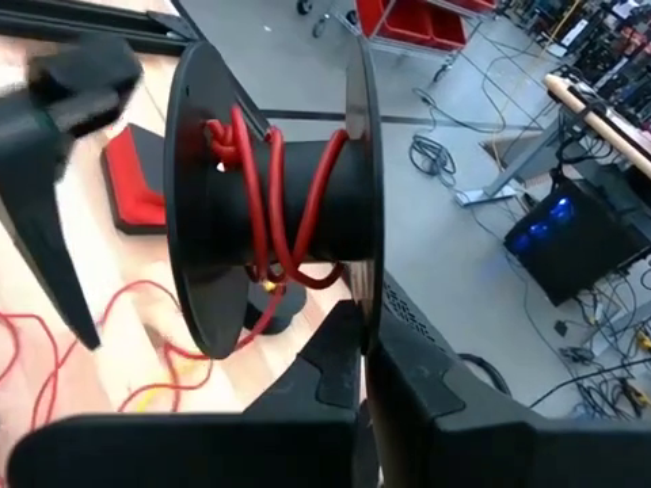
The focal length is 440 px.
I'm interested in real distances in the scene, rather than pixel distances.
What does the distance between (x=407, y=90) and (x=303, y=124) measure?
1394mm

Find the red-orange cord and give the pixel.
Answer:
[277, 191]

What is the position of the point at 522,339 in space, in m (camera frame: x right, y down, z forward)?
(0.886, 0.430, 1.973)

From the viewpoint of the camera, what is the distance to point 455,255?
2.158 m

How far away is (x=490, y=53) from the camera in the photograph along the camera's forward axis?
197.87 inches

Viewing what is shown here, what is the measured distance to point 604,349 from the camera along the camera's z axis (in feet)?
7.247

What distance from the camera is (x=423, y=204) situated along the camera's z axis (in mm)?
2338

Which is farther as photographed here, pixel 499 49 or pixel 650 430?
pixel 499 49

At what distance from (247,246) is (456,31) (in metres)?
3.861

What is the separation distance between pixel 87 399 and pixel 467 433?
32.7cm

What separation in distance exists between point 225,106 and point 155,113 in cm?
47.3

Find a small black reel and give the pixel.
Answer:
(221,220)

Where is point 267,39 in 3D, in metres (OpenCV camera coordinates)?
(-0.362, -1.274, 2.731)

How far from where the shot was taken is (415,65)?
373.8cm

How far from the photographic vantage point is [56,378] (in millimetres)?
303

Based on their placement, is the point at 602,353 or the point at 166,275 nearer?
the point at 166,275

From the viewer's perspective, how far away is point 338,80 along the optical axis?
2.854 meters

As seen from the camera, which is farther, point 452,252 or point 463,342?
point 452,252

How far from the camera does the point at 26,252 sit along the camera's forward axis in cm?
15.5
